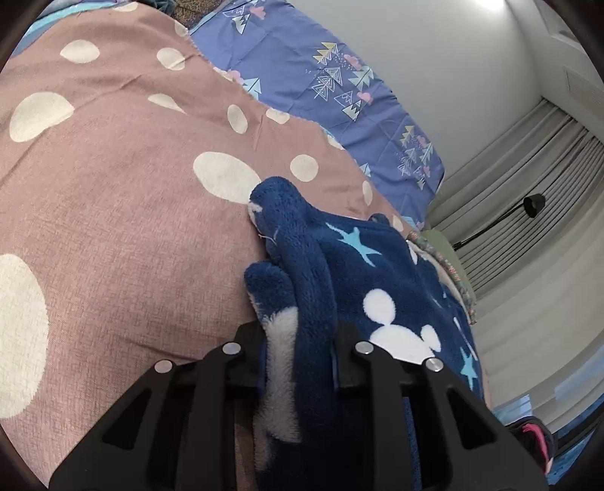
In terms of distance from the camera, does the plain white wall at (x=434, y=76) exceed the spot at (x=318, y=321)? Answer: Yes.
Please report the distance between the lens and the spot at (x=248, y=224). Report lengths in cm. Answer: About 16.4 cm.
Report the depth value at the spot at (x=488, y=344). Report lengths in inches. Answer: About 35.9 in.
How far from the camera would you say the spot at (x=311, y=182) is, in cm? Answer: About 52.8 cm.
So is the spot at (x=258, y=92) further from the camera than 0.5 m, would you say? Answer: Yes.
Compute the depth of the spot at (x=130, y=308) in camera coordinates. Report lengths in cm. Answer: About 7.7 cm.
